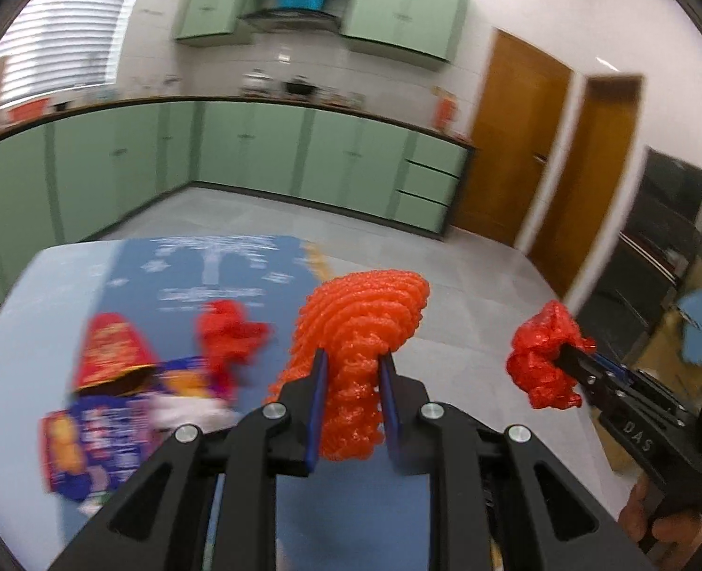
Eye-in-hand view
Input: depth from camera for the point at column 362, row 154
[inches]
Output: 74.0 in
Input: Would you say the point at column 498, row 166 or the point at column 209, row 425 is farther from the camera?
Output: the point at column 498, row 166
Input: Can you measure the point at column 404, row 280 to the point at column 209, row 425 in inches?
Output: 6.2 in
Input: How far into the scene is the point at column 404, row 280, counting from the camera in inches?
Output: 5.7 in
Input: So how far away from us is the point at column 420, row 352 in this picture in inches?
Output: 42.7 in
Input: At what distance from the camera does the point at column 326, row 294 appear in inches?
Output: 5.7 in
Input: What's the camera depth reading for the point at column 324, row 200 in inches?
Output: 82.8 in
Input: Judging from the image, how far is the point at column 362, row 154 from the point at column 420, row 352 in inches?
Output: 56.4 in
